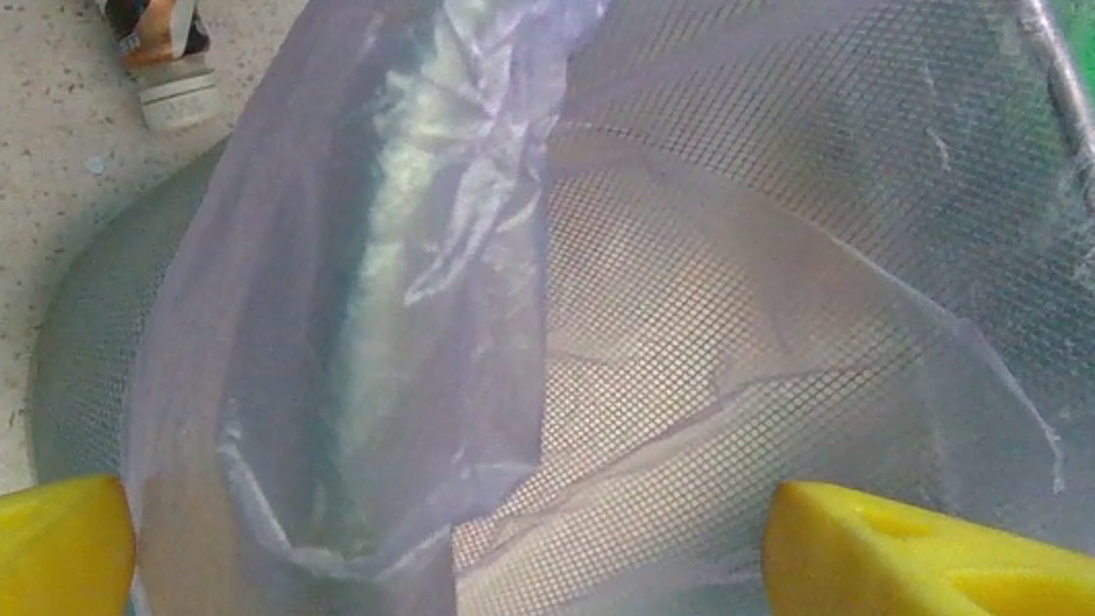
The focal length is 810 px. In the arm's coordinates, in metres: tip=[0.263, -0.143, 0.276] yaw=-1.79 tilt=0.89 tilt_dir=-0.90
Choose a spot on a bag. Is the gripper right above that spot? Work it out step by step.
Bag: at (455, 145)
Spot straight below the gripper: (18, 412)
Gap right in the image ≈ -0.015 m (measured parallel to the ground, though from here the point appears right of the landing spot)
Gap up in the image ≈ 0.038 m
Image right, in the arm's axes = (cos(yaw), sin(yaw)) = (cos(-1.79), sin(-1.79)) = (-0.217, -0.976)
Image up, in the arm's axes = (-sin(yaw), cos(yaw)) = (0.976, -0.217)
Move = gap right × image right + gap up × image up = -0.015 × (-0.217, -0.976) + 0.038 × (0.976, -0.217) = (0.040, 0.006) m
Target = tip + move = (0.263, -0.143) + (0.040, 0.006) = (0.303, -0.137) m
Distance to move = √(0.040² + 0.006²) = 0.040 m
Lined up (within 0.02 m)? 0.040 ≥ 0.02, so no
